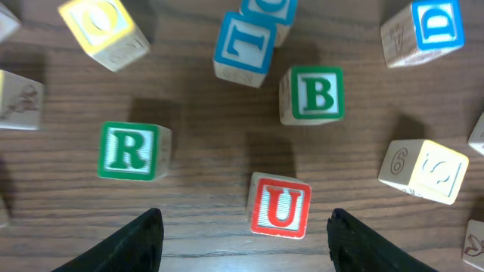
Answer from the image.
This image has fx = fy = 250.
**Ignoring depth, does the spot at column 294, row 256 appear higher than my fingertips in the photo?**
No.

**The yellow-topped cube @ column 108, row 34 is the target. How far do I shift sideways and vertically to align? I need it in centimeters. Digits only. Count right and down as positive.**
-7.1, -6.4

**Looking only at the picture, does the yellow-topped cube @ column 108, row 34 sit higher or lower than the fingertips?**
Higher.

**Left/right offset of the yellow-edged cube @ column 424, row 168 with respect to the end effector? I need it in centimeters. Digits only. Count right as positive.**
10.4

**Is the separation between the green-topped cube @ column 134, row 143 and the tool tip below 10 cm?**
Yes.

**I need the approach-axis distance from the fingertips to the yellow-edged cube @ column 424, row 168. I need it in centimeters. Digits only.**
4.6

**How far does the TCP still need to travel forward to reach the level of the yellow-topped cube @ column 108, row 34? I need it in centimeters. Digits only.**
6.9

